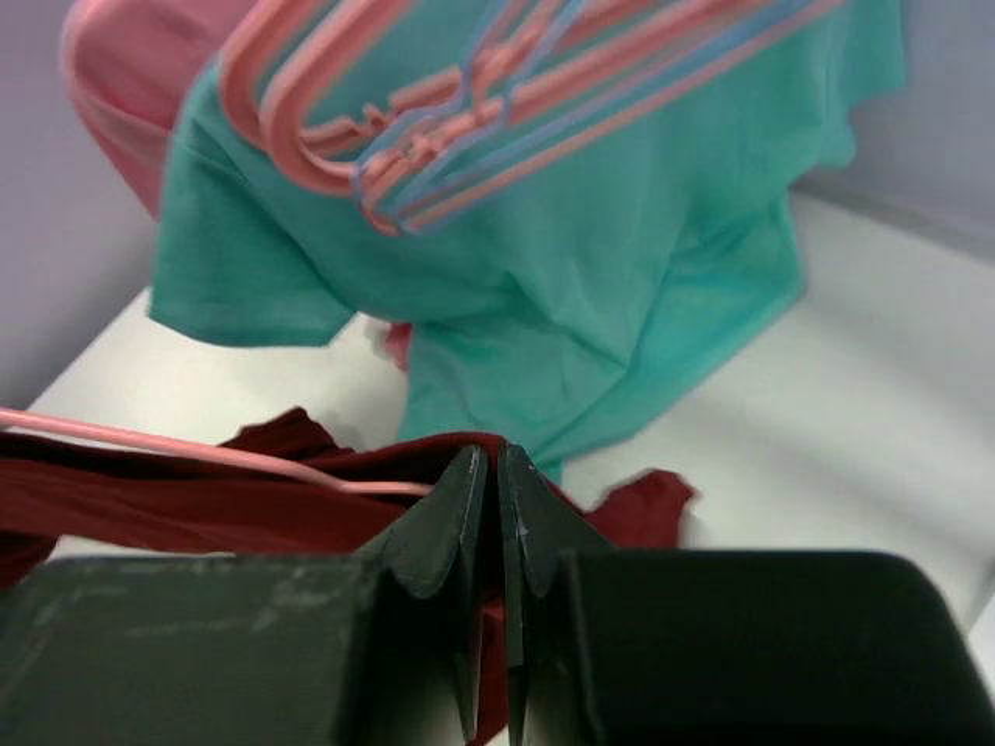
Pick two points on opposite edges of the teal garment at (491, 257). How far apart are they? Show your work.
Real size ≈ 49.9 cm
Edge pixels: (152, 292), (792, 227)
Apparent size = √((792 − 152)² + (292 − 227)²) = 643 px
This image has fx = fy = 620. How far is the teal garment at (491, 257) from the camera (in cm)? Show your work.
Depth = focal length × real size / apparent size = 620 × 49.9 / 643 = 48.1 cm
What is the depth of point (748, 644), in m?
0.030
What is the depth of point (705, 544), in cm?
44.7
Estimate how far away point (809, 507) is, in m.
0.441
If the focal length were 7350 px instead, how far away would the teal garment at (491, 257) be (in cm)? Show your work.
Depth = focal length × real size / apparent size = 7350 × 49.9 / 643 = 570.4 cm
